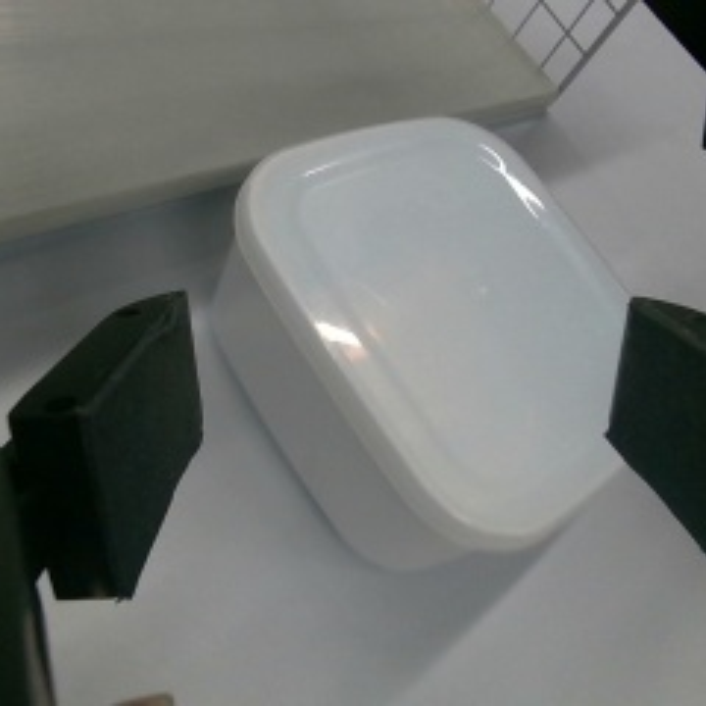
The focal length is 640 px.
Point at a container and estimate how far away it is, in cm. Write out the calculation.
Pixel: (419, 339)
Edge pixels: (302, 145), (557, 527)
Size in pixels = √((557 - 302)² + (527 - 145)²) = 459 px
Physical size ≈ 12.6 cm
Distance from the camera = focal length × physical size / size in pixels = 640 × 12.6 / 459 = 17.6 cm
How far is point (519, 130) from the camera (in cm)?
35.7
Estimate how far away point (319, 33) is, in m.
0.301
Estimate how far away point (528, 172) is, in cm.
22.6
